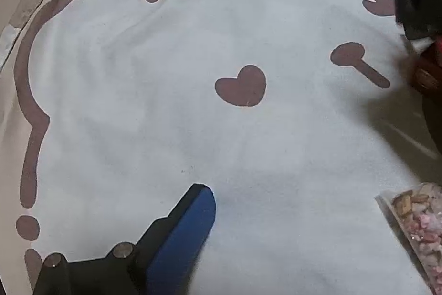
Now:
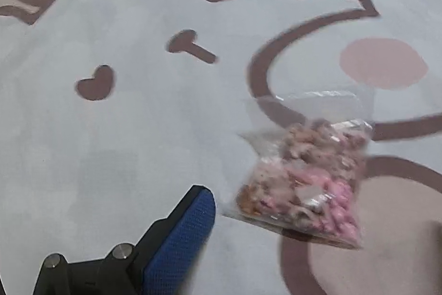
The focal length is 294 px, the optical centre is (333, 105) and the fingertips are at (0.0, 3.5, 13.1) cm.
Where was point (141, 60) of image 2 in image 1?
[298, 68]
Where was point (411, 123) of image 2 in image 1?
out of view
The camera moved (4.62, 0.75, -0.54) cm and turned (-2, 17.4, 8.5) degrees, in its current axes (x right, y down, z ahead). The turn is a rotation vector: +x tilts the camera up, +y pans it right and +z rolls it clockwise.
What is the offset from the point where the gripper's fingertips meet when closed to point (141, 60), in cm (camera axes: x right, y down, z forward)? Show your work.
In image 1: (298, 68)
Lens distortion: too large to triangulate
Depth by eye ≈ 13.8 cm
Right of the camera ≈ -10.8 cm
Down from the camera ≈ -2.5 cm
From the fingertips = (right, down, depth) − fingertips = (-10.8, -2.5, 13.8) − (0.0, 3.5, 13.1) = (-10.8, -6.0, 0.7) cm
Is that point where the fingertips would close? no
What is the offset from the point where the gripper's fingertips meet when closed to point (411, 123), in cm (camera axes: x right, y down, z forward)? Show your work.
In image 1: out of view, so can't triangulate
Depth by eye ≈ 15.6 cm
Right of the camera = (x − centre x) × depth ÷ focal length = (411 − 333) × 15.6 ÷ 294 = 4.1 cm
Down from the camera = (y − centre y) × depth ÷ focal length = (123 − 105) × 15.6 ÷ 294 = 1.0 cm
From the fingertips = (right, down, depth) − fingertips = (4.1, 1.0, 15.6) − (0.0, 3.5, 13.1) = (4.1, -2.5, 2.5) cm
Is that point where the fingertips would close? no
